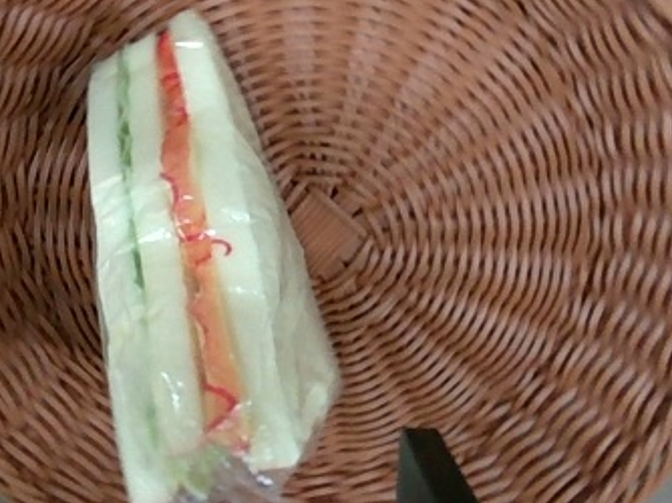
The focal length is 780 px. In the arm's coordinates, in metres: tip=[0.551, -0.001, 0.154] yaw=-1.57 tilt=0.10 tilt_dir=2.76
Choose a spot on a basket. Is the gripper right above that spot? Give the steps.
Basket: pixel (497, 77)
Spot straight below the gripper: (192, 342)
Gap right in the image ≈ 0.104 m
Gap up in the image ≈ 0.059 m
Image right, in the arm's axes = (cos(yaw), sin(yaw)) = (cos(-1.57), sin(-1.57)) = (0.001, -1.000)
Image up, in the arm's axes = (-sin(yaw), cos(yaw)) = (1.000, 0.001)
Move = gap right × image right + gap up × image up = 0.104 × (0.001, -1.000) + 0.059 × (1.000, 0.001) = (0.059, -0.104) m
New position = tip + move = (0.551, -0.001) + (0.059, -0.104) = (0.610, -0.105) m
Distance to move = √(0.059² + (-0.104)²) = 0.120 m
Lined up (within 0.02 m)? 0.120 ≥ 0.02, so no
